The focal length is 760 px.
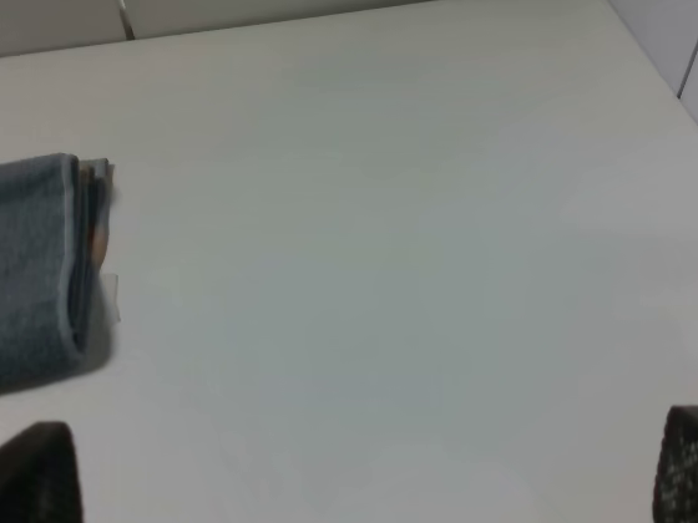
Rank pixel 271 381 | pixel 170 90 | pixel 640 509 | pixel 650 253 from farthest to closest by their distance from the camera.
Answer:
1. pixel 170 90
2. pixel 650 253
3. pixel 271 381
4. pixel 640 509

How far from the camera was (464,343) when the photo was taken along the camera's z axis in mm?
444

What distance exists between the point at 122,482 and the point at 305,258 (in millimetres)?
178

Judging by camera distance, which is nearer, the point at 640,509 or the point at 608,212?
the point at 640,509

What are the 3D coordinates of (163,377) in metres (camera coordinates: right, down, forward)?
(-0.106, 0.067, 0.434)

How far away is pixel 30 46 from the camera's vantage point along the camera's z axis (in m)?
0.653

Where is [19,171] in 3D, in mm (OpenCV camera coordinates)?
(-220, -60, 510)

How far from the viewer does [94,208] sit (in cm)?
52.3

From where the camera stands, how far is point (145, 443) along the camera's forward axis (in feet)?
1.333

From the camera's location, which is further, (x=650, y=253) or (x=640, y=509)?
(x=650, y=253)

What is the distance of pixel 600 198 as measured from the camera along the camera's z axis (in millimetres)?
523

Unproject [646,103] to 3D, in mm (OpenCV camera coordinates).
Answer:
(227, -120, 590)

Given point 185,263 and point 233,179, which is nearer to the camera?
point 185,263

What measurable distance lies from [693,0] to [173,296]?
424 mm

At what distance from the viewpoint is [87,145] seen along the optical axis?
0.576 metres

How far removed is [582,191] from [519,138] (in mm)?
68

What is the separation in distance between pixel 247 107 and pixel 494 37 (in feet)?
0.729

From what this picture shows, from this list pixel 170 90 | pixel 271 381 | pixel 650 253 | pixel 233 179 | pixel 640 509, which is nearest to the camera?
pixel 640 509

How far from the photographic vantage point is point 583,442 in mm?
398

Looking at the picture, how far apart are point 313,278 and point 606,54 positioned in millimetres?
334

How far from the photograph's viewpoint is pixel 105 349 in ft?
1.472

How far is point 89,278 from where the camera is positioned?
0.478 m

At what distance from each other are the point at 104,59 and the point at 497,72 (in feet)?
1.081
